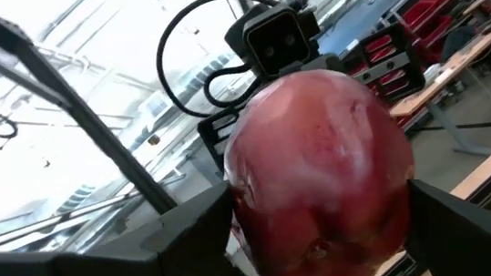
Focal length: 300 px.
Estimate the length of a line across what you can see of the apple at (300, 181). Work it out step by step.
True size ≈ 5.8 cm
Opposite edges: (229, 178), (407, 186)
Size in pixels = √((407 - 229)² + (186 - 178)²) = 178 px
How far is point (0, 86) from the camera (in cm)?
237.8
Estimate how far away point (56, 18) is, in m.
2.32
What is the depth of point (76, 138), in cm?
325.3
